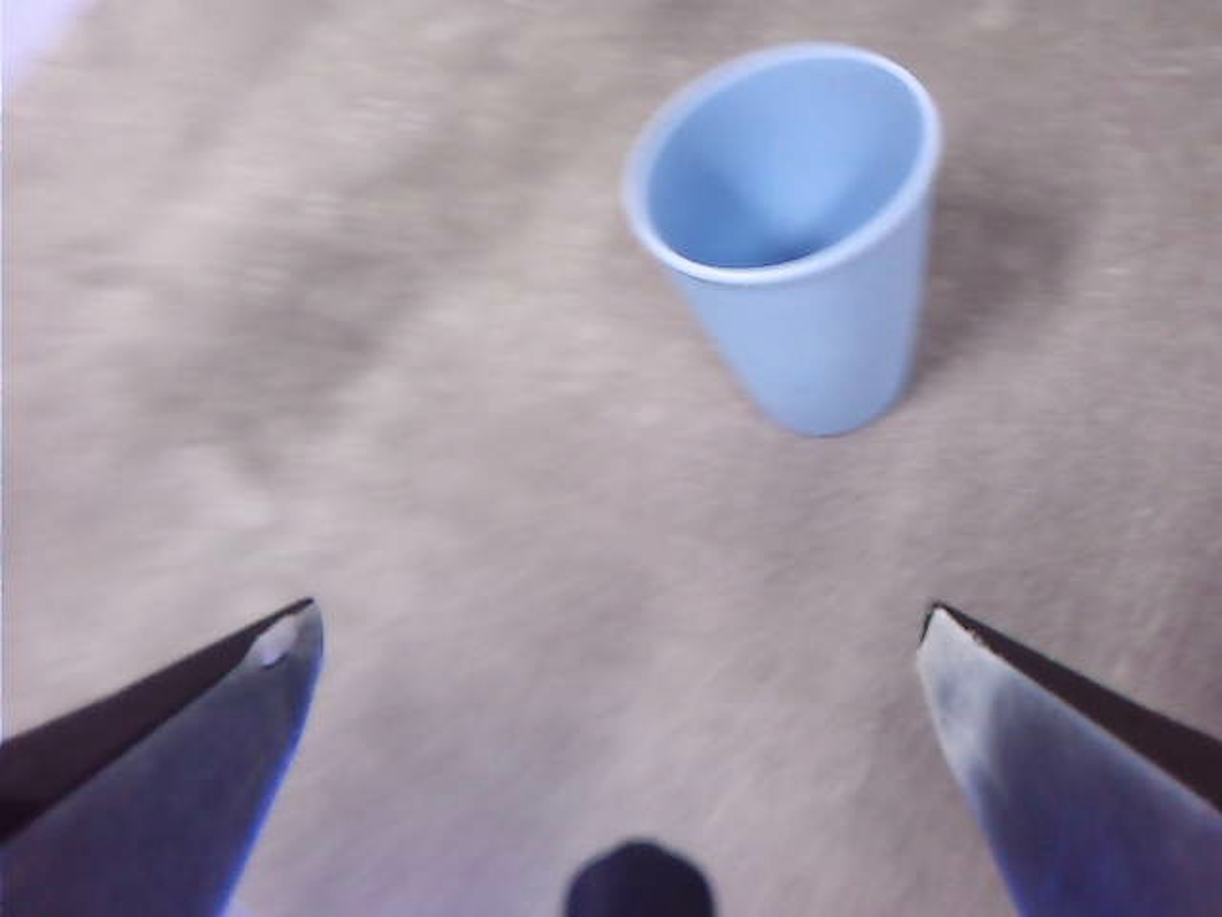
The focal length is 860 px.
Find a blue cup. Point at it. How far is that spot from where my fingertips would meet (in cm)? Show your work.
Where the fingertips would meet: at (625, 622), depth ≈ 13.4 cm
Blue cup: at (778, 182), depth ≈ 27.7 cm
Ahead = object depth - fingertip depth = 27.7 - 13.4 = 14.3 cm
Right of the fingertips ≈ 4.9 cm
Down from the fingertips ≈ -11.4 cm
Straight-line distance = √(ahead² + right² + down²) = √(14.3² + 4.9² + (-11.4)²) = 18.9 cm
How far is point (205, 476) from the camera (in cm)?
40.3
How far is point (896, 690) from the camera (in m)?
0.26
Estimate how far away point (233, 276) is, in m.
0.47
